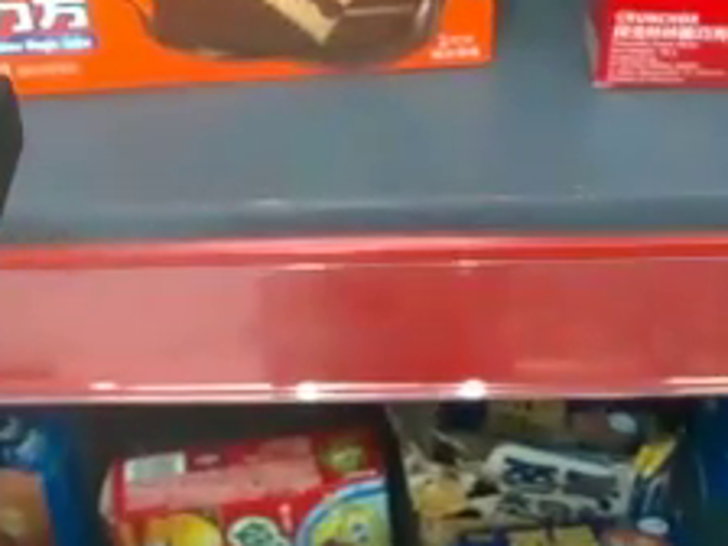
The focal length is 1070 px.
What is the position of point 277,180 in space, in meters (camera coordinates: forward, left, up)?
(0.274, 0.022, 0.024)

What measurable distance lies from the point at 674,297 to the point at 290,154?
0.338 ft

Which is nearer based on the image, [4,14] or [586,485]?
[4,14]

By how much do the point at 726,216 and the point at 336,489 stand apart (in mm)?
375

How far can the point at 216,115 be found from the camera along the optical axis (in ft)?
0.97

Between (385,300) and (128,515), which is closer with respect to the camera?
(385,300)

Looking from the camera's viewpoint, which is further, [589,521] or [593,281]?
[589,521]

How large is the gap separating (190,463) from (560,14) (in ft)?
1.24

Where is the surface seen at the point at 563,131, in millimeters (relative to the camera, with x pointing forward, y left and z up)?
(284, -53, 38)

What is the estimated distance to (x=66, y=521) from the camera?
0.63 metres

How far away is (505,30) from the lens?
318 mm

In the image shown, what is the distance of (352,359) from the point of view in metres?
0.27

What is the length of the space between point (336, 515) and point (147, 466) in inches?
4.30

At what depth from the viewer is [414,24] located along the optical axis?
0.960 ft

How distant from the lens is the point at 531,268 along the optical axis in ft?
0.85

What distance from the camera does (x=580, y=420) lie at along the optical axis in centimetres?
54.9

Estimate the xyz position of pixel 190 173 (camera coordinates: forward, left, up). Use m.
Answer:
(0.277, 0.045, 0.026)

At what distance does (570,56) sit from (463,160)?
5.6 centimetres

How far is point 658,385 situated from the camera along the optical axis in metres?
0.27

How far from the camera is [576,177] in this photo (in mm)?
271

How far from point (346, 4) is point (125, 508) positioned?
394 millimetres
